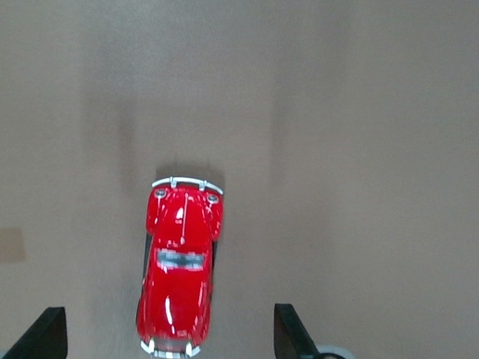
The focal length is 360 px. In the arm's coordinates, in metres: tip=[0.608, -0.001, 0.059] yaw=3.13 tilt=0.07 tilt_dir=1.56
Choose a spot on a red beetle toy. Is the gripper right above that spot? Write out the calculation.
Red beetle toy: at (178, 267)
Going straight down, the gripper lands at: (176, 278)
Offset right in the picture ~ 0.001 m
Offset up in the picture ~ 0.006 m
Picture right, in the arm's axes = (cos(yaw), sin(yaw)) = (cos(3.13), sin(3.13)) = (-1.000, 0.012)
Picture up, in the arm's axes = (-sin(yaw), cos(yaw)) = (-0.012, -1.000)
Move = offset right * picture right + offset up * picture up = 0.001 * (-1.000, 0.012) + 0.006 * (-0.012, -1.000) = (-0.001, -0.006) m
Goal = tip + move = (0.608, -0.001) + (-0.001, -0.006) = (0.607, -0.007) m
Distance to move = sqrt((-0.001)**2 + (-0.006)**2) = 0.006 m
Lined up (within 0.02 m)? 0.006 < 0.02, so yes
